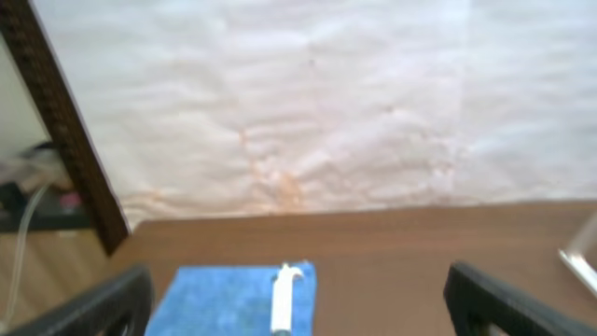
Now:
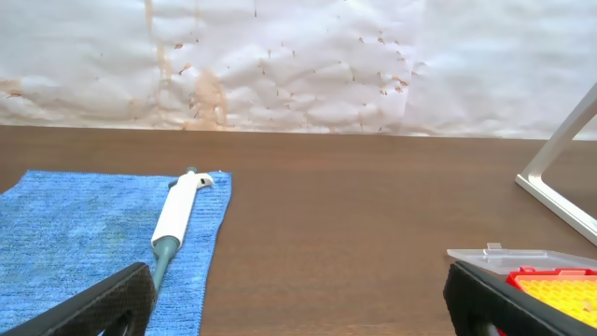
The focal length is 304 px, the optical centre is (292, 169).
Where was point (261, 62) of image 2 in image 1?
[327, 162]
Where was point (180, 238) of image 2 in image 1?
[289, 330]
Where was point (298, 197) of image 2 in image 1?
[366, 283]
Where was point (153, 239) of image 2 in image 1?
[272, 330]
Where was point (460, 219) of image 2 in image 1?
hidden
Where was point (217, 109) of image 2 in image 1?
[295, 198]
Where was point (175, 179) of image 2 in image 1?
[276, 273]
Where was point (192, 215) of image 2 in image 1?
[293, 307]
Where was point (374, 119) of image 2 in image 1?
[425, 194]
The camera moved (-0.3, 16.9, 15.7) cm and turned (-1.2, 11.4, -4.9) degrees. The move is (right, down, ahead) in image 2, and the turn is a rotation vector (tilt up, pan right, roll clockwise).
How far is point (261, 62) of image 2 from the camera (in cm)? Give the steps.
Same point in image 1: (327, 162)
Lens distortion: small
Without the rotation = (327, 162) rotated by (1.2, -11.4, 4.9) degrees = (267, 156)
Shift in y = 156 - 62 = 94 px
Pixels from centre = 156 - 169 = -13 px
Depth = (focal length · move down - pixels from centre · move ahead) / shift = (304 · 16.9 - (-13) · 15.7) / 94 = (5137.6 - (-204.1)) / 94 = 5341.7 / 94 = 56.8 cm
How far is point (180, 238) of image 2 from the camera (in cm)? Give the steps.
Same point in image 1: (289, 330)
Lens distortion: small
Without the rotation = (289, 330) rotated by (1.2, -11.4, 4.9) degrees = (214, 323)
Shift in y = 323 - 238 = 85 px
Pixels from centre = 323 - 169 = 154 px
Depth = (focal length · move down - pixels from centre · move ahead) / shift = (304 · 16.9 - 154 · 15.7) / 85 = (5137.6 - 2417.8) / 85 = 2719.8 / 85 = 32.0 cm
